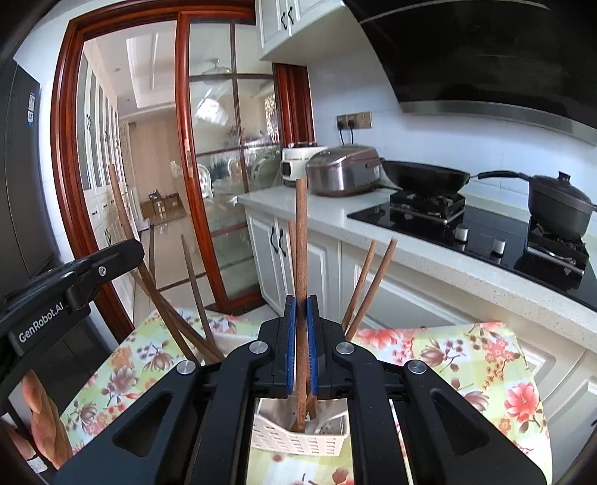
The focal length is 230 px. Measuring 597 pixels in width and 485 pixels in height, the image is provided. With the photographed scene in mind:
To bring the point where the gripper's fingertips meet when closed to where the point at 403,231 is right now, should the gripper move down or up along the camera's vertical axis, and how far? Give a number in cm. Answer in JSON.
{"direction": "up", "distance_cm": 7.5}

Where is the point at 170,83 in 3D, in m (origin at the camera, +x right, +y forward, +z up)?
(-2.409, 2.949, 3.030)

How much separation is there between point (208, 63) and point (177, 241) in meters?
2.647

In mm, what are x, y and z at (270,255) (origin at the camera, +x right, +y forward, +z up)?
(-151, 1171, -45)

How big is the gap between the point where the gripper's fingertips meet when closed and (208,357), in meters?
0.135

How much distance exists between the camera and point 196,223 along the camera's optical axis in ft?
4.189

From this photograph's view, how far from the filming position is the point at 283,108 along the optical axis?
134.5 centimetres

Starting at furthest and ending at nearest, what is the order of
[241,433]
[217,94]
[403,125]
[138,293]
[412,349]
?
[138,293]
[217,94]
[403,125]
[412,349]
[241,433]

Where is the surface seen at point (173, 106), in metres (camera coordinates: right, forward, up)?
(-2.664, 3.652, 2.938)

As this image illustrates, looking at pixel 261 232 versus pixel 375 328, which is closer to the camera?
pixel 375 328

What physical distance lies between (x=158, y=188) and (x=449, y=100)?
582.1cm

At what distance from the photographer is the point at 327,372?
0.070m

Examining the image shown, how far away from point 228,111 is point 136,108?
11.958 feet

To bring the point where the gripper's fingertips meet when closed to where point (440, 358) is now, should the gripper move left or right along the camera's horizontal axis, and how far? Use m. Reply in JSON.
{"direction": "right", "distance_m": 0.232}

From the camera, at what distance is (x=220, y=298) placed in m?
1.493

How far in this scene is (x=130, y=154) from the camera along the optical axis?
12.066 feet

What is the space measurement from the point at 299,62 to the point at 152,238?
3517 millimetres

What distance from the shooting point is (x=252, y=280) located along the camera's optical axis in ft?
5.484

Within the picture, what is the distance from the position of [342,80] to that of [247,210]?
95.9 centimetres

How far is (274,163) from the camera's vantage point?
1539mm

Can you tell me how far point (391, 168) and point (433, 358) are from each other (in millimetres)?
553

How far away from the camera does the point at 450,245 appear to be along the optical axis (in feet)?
1.484

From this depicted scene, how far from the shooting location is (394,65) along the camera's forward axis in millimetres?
627

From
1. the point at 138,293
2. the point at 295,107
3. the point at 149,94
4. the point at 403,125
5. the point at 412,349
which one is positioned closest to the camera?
the point at 412,349

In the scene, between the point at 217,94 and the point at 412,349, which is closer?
the point at 412,349

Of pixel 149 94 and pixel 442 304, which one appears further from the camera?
pixel 149 94

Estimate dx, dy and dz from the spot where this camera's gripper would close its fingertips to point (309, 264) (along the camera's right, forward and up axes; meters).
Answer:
(0.034, 0.756, -0.033)
